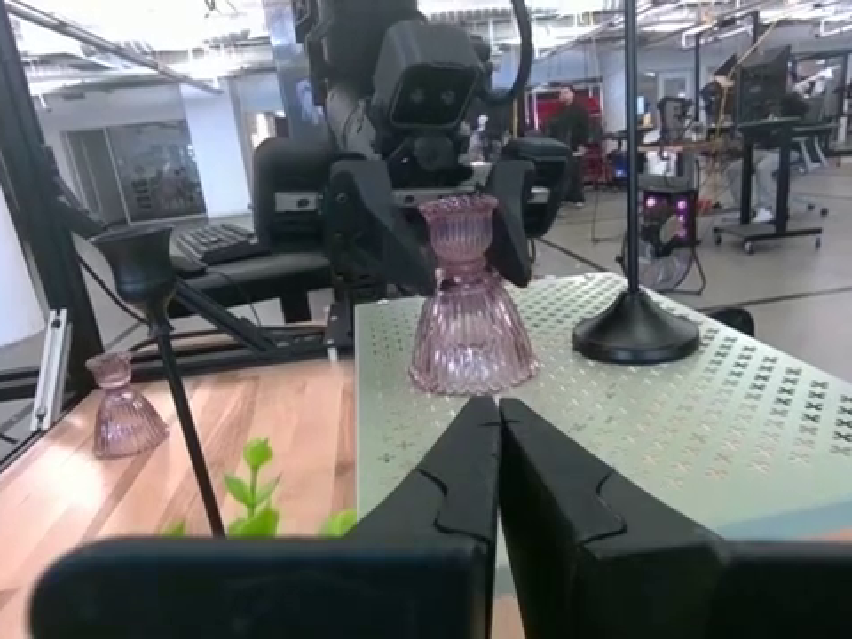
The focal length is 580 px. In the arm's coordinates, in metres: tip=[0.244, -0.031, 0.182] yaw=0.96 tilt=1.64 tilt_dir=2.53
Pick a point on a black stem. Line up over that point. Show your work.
Black stem: at (164, 339)
Spot straight below the gripper: below the image
Gap right in the image ≈ -0.135 m
Gap up in the image ≈ 0.137 m
Image right, in the arm's axes = (cos(yaw), sin(yaw)) = (cos(0.96), sin(0.96)) = (0.574, 0.819)
Image up, in the arm's axes = (-sin(yaw), cos(yaw)) = (-0.819, 0.574)
Move = gap right × image right + gap up × image up = -0.135 × (0.574, 0.819) + 0.137 × (-0.819, 0.574) = (-0.190, -0.032) m
Goal = tip + move = (0.244, -0.031) + (-0.190, -0.032) = (0.054, -0.063) m
Length of the move = √((-0.190)² + (-0.032)²) = 0.193 m
Lined up already (within 0.02 m)? 0.193 ≥ 0.02, so no
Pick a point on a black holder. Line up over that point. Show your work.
Black holder: at (135, 247)
Spot straight below the gripper: below the image
Gap right in the image ≈ -0.134 m
Gap up in the image ≈ 0.130 m
Image right, in the arm's axes = (cos(yaw), sin(yaw)) = (cos(0.96), sin(0.96)) = (0.574, 0.819)
Image up, in the arm's axes = (-sin(yaw), cos(yaw)) = (-0.819, 0.574)
Move = gap right × image right + gap up × image up = -0.134 × (0.574, 0.819) + 0.130 × (-0.819, 0.574) = (-0.183, -0.035) m
Goal = tip + move = (0.244, -0.031) + (-0.183, -0.035) = (0.061, -0.066) m
Length of the move = √((-0.183)² + (-0.035)²) = 0.186 m
Lined up already (within 0.02 m)? 0.186 ≥ 0.02, so no
